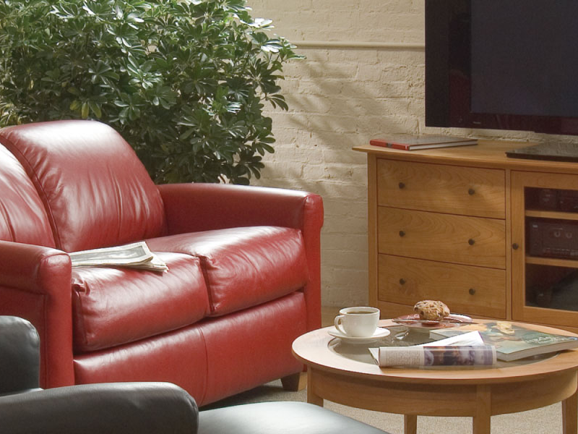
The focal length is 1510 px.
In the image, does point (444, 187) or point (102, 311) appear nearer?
point (102, 311)

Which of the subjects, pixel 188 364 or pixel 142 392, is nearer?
pixel 142 392

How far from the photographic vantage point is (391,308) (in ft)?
16.7

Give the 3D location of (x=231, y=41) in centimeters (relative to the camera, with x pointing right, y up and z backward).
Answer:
(-19, 58, -496)

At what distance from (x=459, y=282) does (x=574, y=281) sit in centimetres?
37

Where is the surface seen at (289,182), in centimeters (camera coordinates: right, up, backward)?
(0, 13, -564)

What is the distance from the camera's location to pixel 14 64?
498 centimetres

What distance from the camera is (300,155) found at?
5.60m

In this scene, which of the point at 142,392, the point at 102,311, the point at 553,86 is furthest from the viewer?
the point at 553,86

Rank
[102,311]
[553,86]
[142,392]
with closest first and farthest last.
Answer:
[142,392] → [102,311] → [553,86]

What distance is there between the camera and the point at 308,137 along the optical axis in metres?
5.56

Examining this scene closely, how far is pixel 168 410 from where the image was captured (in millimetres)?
2123

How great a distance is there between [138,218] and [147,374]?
83cm

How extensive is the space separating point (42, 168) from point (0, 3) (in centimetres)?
103

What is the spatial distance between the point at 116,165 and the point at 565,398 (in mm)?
1824

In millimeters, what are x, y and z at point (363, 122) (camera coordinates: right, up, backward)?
(268, 341, -5456)

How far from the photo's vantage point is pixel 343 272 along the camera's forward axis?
563cm

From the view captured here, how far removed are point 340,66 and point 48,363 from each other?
237 centimetres

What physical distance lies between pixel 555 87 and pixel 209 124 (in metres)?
1.11

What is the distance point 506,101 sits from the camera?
4.92m

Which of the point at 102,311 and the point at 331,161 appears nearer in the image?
the point at 102,311

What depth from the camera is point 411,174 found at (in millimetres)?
4923

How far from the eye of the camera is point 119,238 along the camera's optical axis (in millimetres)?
4327
